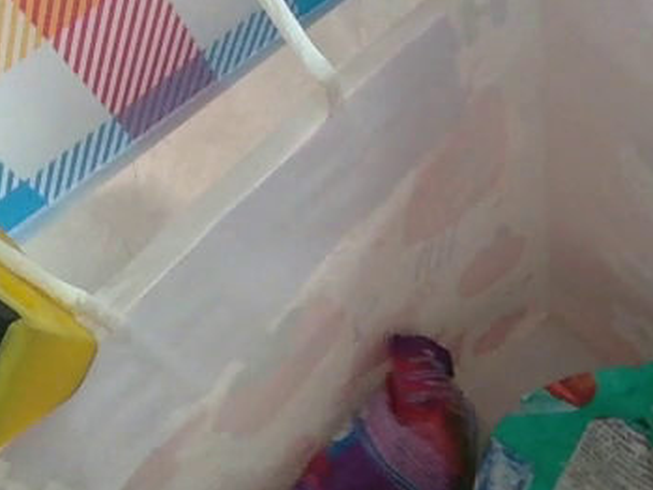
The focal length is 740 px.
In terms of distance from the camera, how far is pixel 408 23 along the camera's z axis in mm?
185

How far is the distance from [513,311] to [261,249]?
7.28 inches

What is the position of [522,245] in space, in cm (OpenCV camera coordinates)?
(8.0, 0.1, 30.1)

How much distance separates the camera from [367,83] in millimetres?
185

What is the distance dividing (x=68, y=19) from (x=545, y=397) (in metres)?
0.411

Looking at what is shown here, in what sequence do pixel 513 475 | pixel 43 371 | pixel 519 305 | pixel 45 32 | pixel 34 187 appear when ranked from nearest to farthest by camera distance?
pixel 43 371
pixel 513 475
pixel 519 305
pixel 45 32
pixel 34 187

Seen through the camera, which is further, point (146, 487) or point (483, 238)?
point (483, 238)

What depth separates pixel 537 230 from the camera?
0.975 feet

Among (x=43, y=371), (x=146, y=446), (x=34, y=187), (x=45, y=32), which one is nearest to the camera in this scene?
(x=43, y=371)

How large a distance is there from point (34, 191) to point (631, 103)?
505mm

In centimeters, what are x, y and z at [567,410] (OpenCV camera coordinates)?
(9.3, 6.4, 27.9)

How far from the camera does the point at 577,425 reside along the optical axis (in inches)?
10.90

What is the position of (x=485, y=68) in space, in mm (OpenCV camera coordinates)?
(44, -49, 208)

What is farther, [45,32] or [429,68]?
[45,32]

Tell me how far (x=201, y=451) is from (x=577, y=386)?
0.145 meters

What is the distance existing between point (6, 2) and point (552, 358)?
1.321 ft

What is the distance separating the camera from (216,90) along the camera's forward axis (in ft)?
1.912

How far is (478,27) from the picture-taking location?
19.4cm

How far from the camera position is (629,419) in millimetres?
275

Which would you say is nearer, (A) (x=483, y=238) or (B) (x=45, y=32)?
(A) (x=483, y=238)

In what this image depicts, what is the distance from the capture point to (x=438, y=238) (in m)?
0.257

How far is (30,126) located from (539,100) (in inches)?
17.07

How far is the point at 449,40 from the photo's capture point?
7.52 inches
